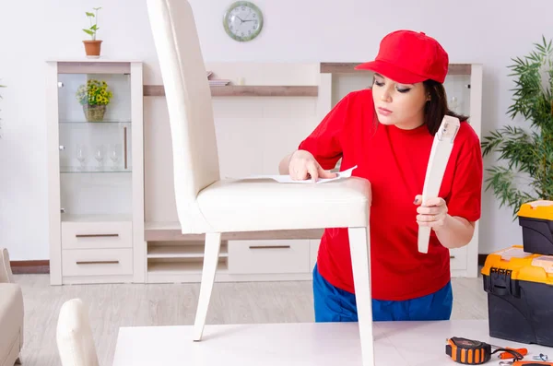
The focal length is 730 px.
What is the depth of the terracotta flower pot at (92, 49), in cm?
474.2
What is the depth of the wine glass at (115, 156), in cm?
484.8
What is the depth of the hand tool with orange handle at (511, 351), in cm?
162.5
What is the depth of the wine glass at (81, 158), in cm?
480.1
